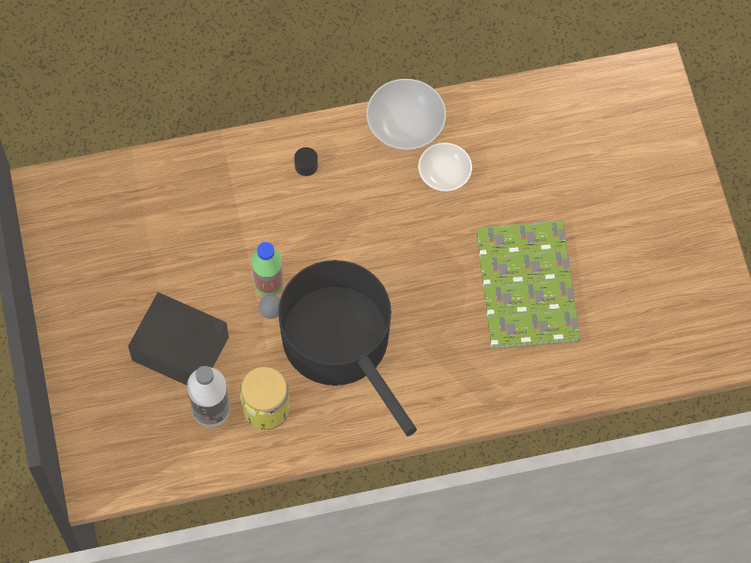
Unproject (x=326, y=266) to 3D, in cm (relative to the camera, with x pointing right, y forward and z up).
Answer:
(-8.8, 364.7, 2.6)

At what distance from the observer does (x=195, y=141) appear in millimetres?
3846

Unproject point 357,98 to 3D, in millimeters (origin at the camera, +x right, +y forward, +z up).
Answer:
(-41, 4594, 413)

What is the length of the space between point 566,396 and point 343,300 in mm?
442

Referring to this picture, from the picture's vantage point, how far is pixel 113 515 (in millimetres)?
3579

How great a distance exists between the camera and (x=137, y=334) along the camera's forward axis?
3.612m

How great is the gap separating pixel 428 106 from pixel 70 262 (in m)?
0.736

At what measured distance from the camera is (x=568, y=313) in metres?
3.705

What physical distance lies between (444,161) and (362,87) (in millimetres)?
819

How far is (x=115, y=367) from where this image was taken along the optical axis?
366.9 centimetres

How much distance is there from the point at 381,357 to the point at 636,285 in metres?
0.494

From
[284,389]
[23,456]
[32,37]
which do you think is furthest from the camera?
[32,37]

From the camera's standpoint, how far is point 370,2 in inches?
184.70

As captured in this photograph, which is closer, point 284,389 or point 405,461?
point 284,389

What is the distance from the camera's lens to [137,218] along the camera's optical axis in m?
3.783

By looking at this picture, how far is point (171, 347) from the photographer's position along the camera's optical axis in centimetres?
360.4

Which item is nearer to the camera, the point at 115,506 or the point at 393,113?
the point at 115,506
